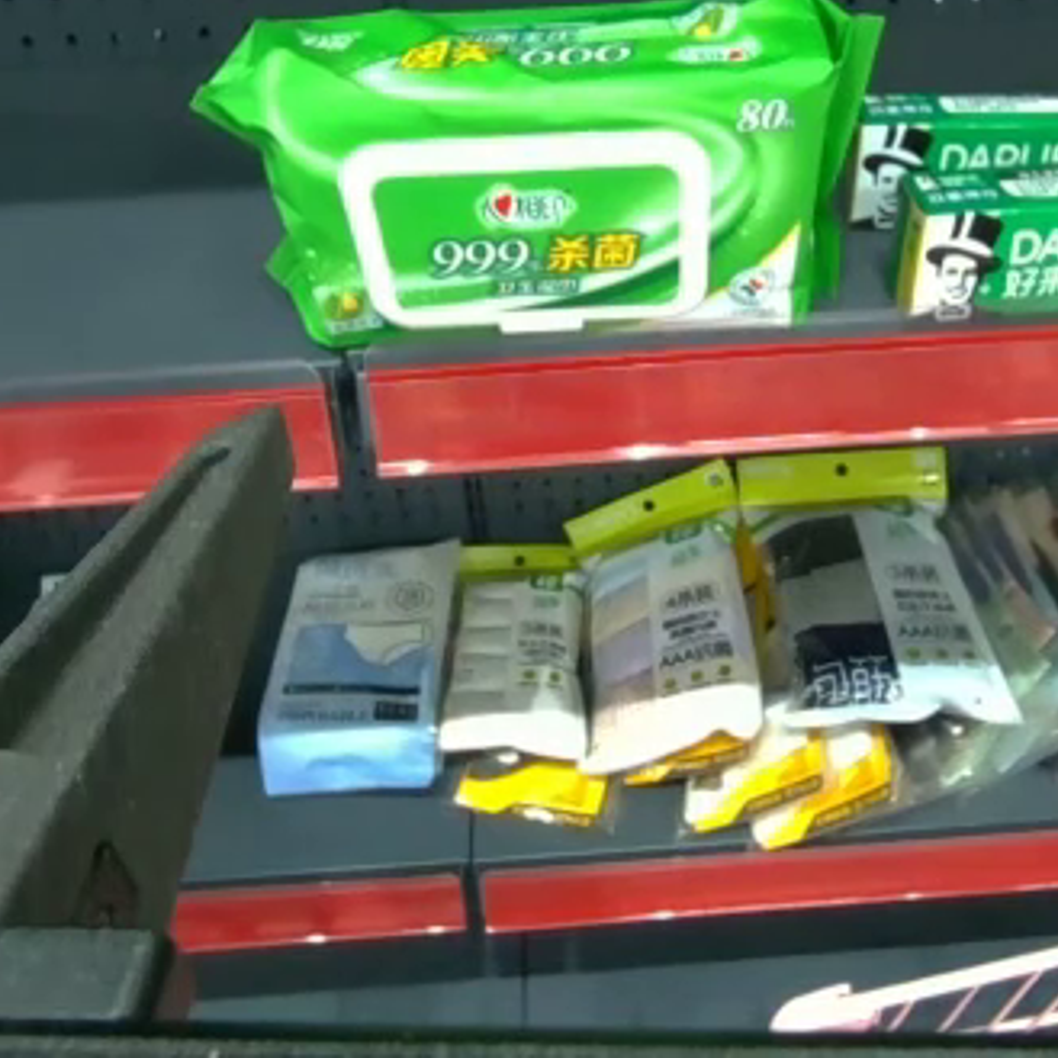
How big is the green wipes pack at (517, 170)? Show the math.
Real size ≈ 18.2 cm
Opposite edges: (273, 186), (848, 150)
Size in pixels = √((848 − 273)² + (186 − 150)²) = 576 px
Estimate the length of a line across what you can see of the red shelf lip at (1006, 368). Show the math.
Real size ≈ 4.0 cm
Opposite edges: (1004, 331), (1010, 433)
Size in pixels = √((1010 − 1004)² + (433 − 331)²) = 102 px
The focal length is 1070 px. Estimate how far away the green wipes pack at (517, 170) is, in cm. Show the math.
Distance from the camera = focal length × real size ÷ size in pixels = 1070 × 18.2 ÷ 576 = 33.8 cm
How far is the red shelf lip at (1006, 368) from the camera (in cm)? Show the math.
Distance from the camera = focal length × real size ÷ size in pixels = 1070 × 4.0 ÷ 102 = 42.0 cm
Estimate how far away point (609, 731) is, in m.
0.717
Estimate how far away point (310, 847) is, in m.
0.699
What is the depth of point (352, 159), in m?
0.322
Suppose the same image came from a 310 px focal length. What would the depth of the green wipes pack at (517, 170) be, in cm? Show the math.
Distance from the camera = focal length × real size ÷ size in pixels = 310 × 18.2 ÷ 576 = 9.8 cm
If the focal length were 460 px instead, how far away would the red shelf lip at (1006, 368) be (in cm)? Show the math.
Distance from the camera = focal length × real size ÷ size in pixels = 460 × 4.0 ÷ 102 = 18.0 cm
